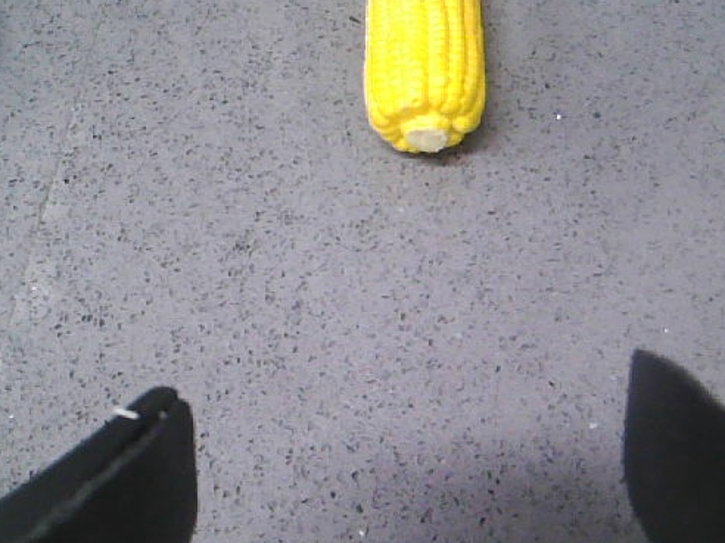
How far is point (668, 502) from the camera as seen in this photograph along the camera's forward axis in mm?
102

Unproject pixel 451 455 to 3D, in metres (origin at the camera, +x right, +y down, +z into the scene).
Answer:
(0.032, 0.066, 0.261)

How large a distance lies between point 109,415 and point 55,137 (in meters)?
0.133

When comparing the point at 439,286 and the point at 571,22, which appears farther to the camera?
the point at 571,22

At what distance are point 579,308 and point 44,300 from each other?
0.210 meters

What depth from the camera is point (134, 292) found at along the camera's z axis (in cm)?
29.3

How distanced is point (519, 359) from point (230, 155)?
15.3cm

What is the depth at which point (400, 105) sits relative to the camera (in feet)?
0.944

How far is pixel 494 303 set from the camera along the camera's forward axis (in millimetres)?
287

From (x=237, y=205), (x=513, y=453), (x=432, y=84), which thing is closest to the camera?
(x=513, y=453)

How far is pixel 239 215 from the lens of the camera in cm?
30.8

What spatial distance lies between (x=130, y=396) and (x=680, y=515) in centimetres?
21.8

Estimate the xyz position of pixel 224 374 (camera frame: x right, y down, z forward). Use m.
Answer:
(-0.051, 0.038, 0.277)

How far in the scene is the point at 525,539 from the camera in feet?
0.815

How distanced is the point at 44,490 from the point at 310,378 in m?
0.191

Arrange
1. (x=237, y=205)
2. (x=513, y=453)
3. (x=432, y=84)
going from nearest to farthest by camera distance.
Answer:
(x=513, y=453), (x=432, y=84), (x=237, y=205)

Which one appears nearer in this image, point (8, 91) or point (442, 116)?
point (442, 116)

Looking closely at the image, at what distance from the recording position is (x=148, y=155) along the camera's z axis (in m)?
0.323

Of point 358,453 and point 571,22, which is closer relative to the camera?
point 358,453

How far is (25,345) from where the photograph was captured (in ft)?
0.935

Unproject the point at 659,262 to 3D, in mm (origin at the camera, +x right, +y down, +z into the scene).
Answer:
(122, -4, 293)

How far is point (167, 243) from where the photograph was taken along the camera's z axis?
30.3cm
